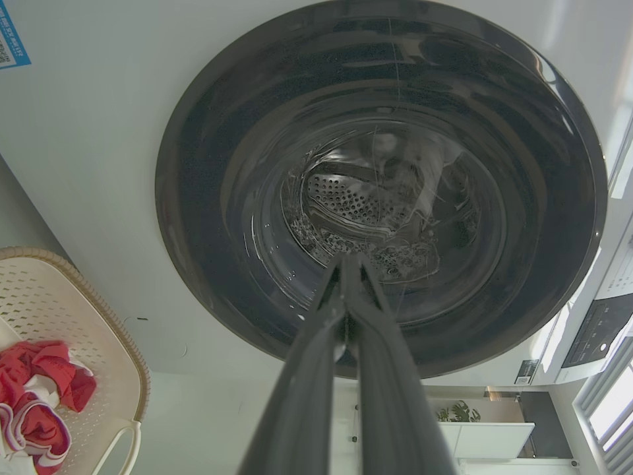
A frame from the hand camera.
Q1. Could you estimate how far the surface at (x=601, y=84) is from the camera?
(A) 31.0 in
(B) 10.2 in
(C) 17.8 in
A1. (B) 10.2 in

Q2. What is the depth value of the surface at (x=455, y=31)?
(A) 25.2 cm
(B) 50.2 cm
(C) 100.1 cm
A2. (A) 25.2 cm

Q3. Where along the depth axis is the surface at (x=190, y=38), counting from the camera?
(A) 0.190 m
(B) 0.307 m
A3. (B) 0.307 m

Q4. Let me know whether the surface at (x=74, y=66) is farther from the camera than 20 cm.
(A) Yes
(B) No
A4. (A) Yes

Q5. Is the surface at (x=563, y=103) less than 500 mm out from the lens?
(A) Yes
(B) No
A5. (A) Yes

